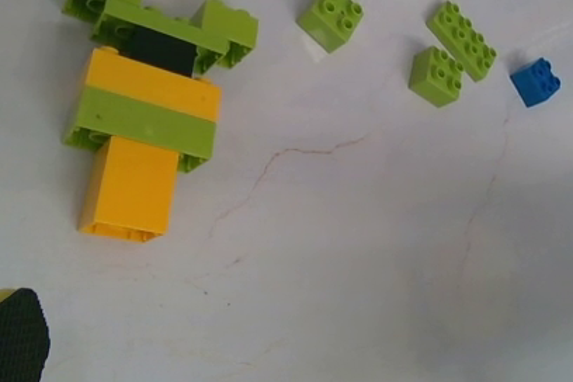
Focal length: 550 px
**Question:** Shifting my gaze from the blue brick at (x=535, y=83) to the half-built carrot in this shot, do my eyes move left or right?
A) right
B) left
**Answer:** B

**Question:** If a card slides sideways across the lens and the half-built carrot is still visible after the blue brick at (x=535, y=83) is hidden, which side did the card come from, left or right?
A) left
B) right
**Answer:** B

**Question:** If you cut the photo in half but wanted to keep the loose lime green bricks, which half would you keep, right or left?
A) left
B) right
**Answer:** B

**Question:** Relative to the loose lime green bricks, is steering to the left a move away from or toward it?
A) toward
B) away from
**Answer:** B

